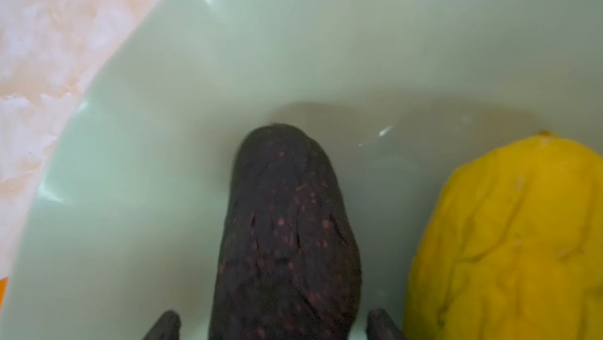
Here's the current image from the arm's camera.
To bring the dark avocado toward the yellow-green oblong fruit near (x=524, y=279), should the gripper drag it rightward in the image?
yes

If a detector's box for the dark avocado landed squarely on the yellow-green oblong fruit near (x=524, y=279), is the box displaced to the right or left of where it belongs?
right

